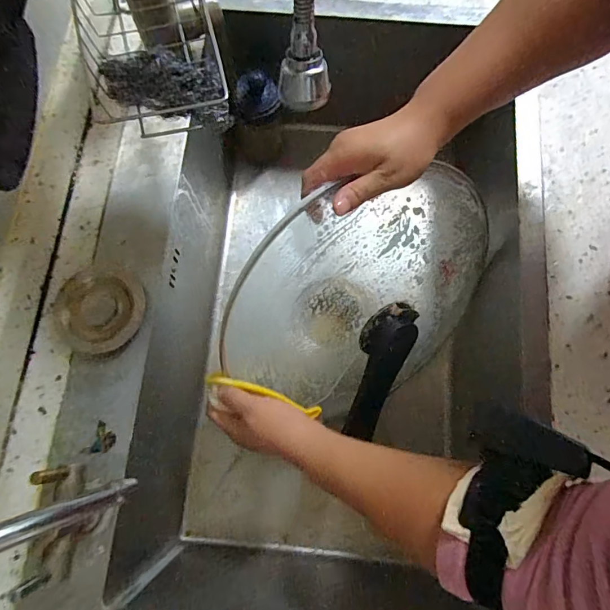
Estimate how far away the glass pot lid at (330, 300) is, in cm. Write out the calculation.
Opposite edges: (450, 164), (323, 417)
Actual span ≈ 27.4 cm
Span in pixels = √((450 - 323)² + (417 - 164)²) = 283 px
Focal length ≈ 450 px
Depth = focal length × actual span / span in pixels = 450 × 27.4 / 283 = 43.6 cm
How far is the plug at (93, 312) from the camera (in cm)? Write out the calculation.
Opposite edges: (52, 312), (145, 312)
Actual span ≈ 8.8 cm
Span in pixels = 145 - 52 = 93 px
Depth = focal length × actual span / span in pixels = 450 × 8.8 / 93 = 42.6 cm
